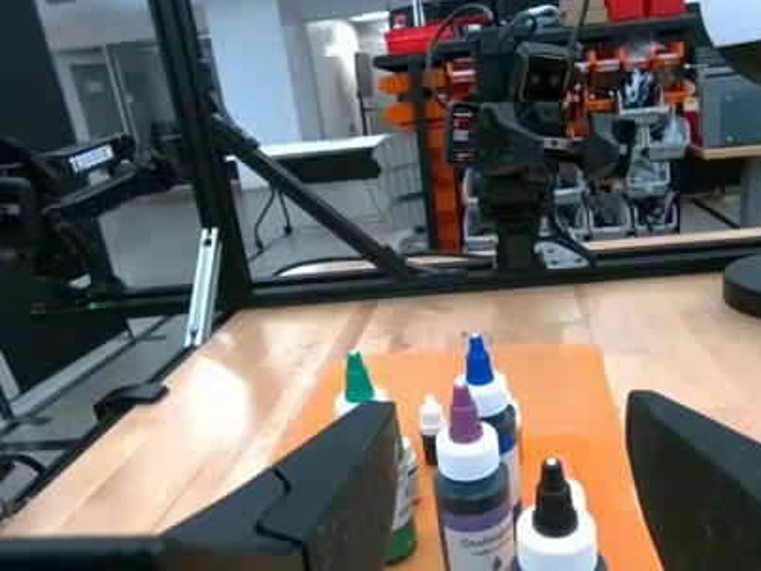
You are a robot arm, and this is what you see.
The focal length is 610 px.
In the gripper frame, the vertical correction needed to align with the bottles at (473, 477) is 0.10 m down.
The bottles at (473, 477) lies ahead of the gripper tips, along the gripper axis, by 0.12 m.
